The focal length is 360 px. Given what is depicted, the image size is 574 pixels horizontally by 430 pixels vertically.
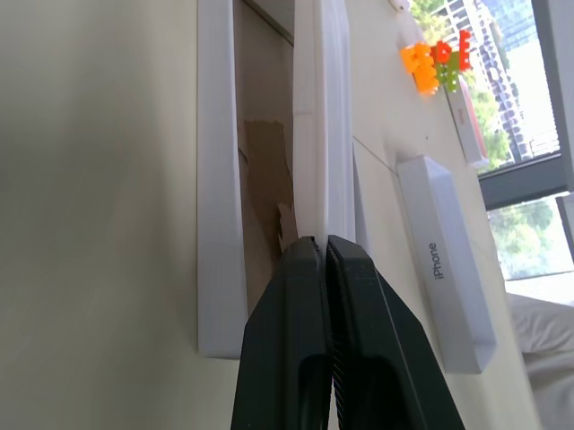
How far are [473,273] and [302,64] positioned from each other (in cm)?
30.3

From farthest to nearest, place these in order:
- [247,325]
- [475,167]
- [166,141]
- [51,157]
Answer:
1. [475,167]
2. [166,141]
3. [51,157]
4. [247,325]

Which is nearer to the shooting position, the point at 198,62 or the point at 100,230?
the point at 100,230

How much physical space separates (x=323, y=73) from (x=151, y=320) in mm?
87

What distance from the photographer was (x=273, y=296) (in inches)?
2.72

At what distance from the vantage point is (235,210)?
0.352 feet

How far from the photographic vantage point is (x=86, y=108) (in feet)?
0.317

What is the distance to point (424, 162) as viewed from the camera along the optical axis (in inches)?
12.33

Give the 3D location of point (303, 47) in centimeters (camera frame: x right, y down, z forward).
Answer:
(0.6, -5.5, 11.4)

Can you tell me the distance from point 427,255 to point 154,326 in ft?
0.830

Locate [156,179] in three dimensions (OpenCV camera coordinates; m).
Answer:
(-0.040, -0.011, 0.108)

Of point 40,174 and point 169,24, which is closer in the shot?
point 40,174

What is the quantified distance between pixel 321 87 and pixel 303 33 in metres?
0.024

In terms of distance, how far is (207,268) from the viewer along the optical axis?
0.109 m

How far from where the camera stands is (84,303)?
0.084 meters

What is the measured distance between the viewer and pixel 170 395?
93 mm

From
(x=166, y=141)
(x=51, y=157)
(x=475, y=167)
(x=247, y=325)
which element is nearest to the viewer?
(x=247, y=325)

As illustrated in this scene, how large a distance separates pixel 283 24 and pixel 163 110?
107mm

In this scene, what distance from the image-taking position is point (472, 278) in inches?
13.22

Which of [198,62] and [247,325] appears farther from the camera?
[198,62]

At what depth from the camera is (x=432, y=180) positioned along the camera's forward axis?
0.351m

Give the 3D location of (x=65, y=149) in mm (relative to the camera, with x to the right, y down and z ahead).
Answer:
(-57, -17, 90)

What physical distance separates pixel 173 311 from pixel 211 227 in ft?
0.091
